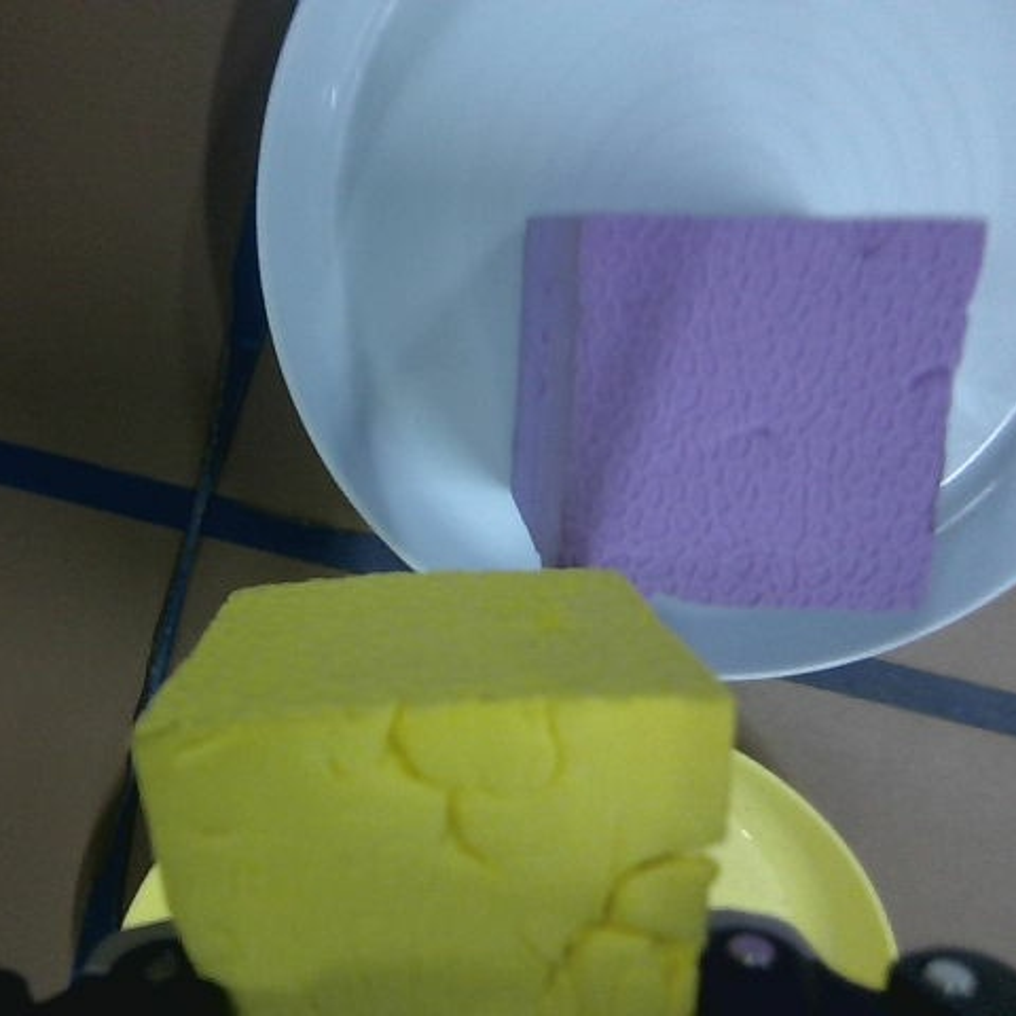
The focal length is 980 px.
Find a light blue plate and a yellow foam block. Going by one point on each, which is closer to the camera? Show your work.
Light blue plate: pixel (398, 257), depth ~ 21.2 cm
Yellow foam block: pixel (443, 782), depth ~ 10.1 cm
Comparison: 10.1 < 21.2
Closer to the camera: yellow foam block
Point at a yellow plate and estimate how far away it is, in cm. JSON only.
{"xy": [799, 890], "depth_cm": 25.0}
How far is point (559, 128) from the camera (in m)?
0.205
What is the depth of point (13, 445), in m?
0.231
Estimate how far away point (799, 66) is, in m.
0.201
